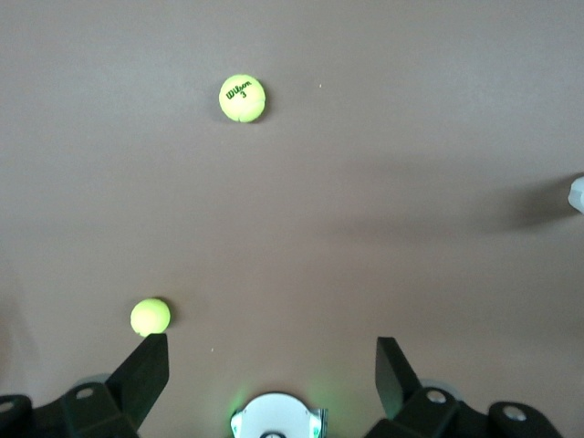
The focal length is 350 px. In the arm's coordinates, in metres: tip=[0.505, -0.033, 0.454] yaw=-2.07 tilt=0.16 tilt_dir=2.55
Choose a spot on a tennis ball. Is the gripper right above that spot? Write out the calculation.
Tennis ball: at (242, 96)
Where the gripper would land: (292, 193)
Gap right in the picture ~ -0.067 m
Gap up in the picture ~ 0.154 m
Picture right, in the arm's axes = (cos(yaw), sin(yaw)) = (cos(-2.07), sin(-2.07)) = (-0.479, -0.878)
Picture up, in the arm's axes = (-sin(yaw), cos(yaw)) = (0.878, -0.479)
Move = gap right * picture right + gap up * picture up = -0.067 * (-0.479, -0.878) + 0.154 * (0.878, -0.479) = (0.167, -0.015) m
Goal = tip + move = (0.505, -0.033) + (0.167, -0.015) = (0.672, -0.048) m
Length of the move = sqrt(0.167**2 + (-0.015)**2) = 0.168 m
Lined up (within 0.02 m)? 0.168 >= 0.02, so no
